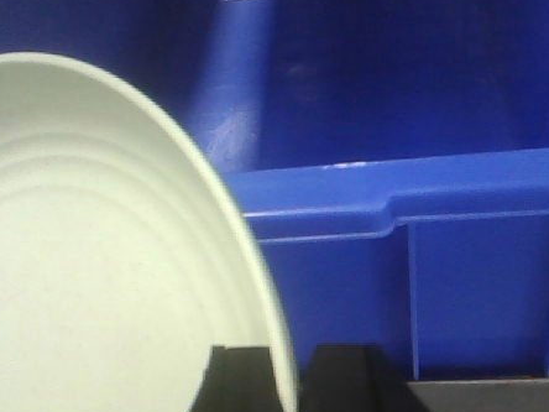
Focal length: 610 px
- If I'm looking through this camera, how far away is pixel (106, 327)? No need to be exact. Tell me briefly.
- 16 centimetres, roughly.
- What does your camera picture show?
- It shows part of a pale, off-white plate close to the camera, with dark gripper fingers at its lower edge and a blue plastic bin behind it.
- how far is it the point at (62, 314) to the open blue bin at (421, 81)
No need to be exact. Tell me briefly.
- Best guess: 42 centimetres.
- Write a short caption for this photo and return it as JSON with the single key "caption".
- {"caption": "A pale round plate held in front of an open blue bin"}
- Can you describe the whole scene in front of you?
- A pale, cream-coloured round plate with faint concentric rings fills much of the left side, with the dark tips of your gripper at its lower edge. Behind it is an open blue plastic bin with a thick rim running across the view. A strip of greyish surface shows below the bin at the lower right.
